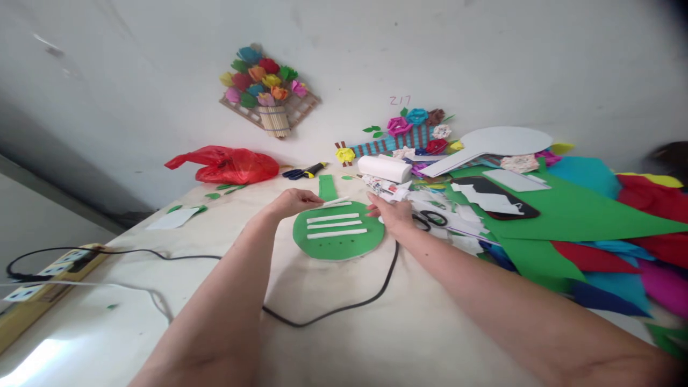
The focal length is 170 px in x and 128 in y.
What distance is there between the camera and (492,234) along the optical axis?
0.935 ft

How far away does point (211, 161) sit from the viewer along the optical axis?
1.917 ft

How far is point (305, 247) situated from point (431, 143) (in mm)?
584

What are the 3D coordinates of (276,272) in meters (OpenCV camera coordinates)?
(-0.100, 0.175, 0.275)

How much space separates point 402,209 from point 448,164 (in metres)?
0.271

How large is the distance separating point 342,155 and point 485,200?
43.1 cm

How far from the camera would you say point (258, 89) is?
0.466 meters

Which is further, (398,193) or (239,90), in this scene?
(239,90)

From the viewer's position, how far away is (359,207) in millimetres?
403

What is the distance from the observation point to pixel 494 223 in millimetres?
305

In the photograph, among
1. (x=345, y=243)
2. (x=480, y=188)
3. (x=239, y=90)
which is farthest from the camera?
(x=239, y=90)

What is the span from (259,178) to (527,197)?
2.284 ft

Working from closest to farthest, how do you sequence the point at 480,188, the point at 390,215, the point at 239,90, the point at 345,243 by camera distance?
the point at 390,215 → the point at 345,243 → the point at 480,188 → the point at 239,90

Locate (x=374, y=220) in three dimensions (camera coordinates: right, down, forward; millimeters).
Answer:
(75, 79, 350)

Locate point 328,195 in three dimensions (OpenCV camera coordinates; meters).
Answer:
(-0.028, 0.013, 0.464)

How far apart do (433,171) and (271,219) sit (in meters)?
0.407

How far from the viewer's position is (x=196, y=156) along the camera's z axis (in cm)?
57.8

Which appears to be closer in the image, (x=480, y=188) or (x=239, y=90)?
(x=480, y=188)

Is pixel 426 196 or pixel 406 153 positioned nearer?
pixel 426 196

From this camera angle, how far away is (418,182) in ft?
1.585

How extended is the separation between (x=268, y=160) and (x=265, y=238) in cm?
45.3

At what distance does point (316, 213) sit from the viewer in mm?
391

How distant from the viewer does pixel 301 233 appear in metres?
0.337
